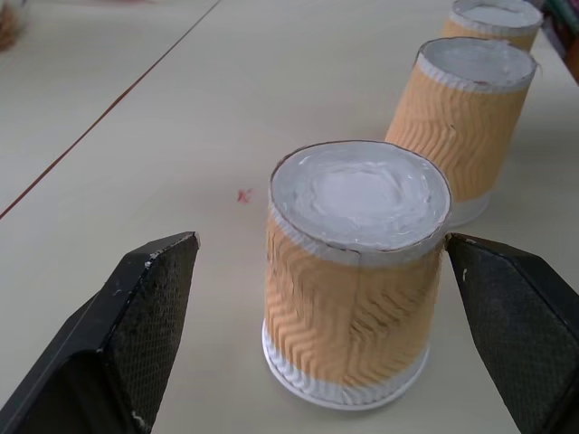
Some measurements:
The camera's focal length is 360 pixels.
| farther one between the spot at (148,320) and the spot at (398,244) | spot at (398,244) |
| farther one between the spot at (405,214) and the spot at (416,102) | spot at (416,102) |
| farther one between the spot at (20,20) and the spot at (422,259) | spot at (20,20) |
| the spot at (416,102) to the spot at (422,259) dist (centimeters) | 11 |
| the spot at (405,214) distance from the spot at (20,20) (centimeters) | 43 |
